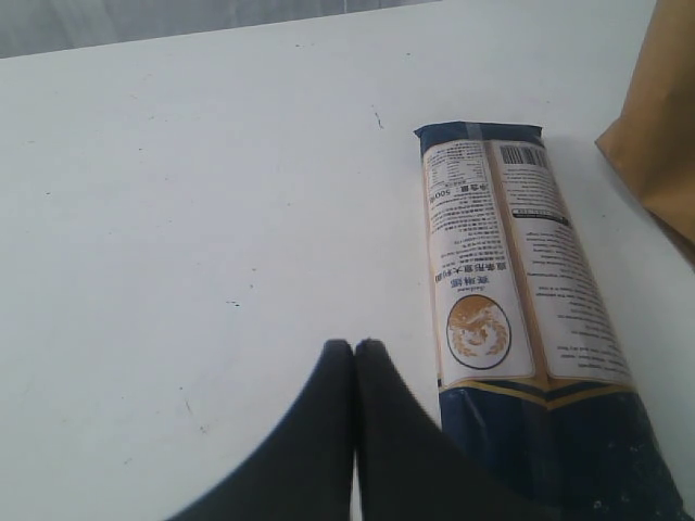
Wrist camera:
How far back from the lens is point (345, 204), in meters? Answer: 0.384 meters
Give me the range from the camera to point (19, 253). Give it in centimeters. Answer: 37.3 centimeters
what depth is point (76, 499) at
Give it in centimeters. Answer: 24.4 centimeters
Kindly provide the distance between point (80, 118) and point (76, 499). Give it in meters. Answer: 0.382 meters
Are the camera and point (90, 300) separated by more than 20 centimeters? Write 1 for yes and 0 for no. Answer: 1
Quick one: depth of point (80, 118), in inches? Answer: 20.3 inches
